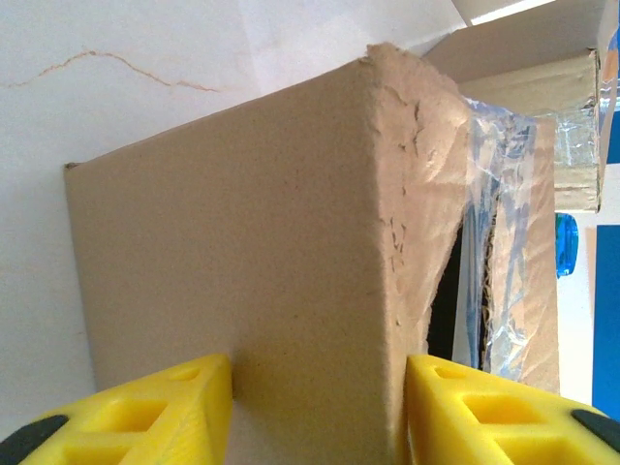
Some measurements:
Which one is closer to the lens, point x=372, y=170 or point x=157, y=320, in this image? point x=372, y=170
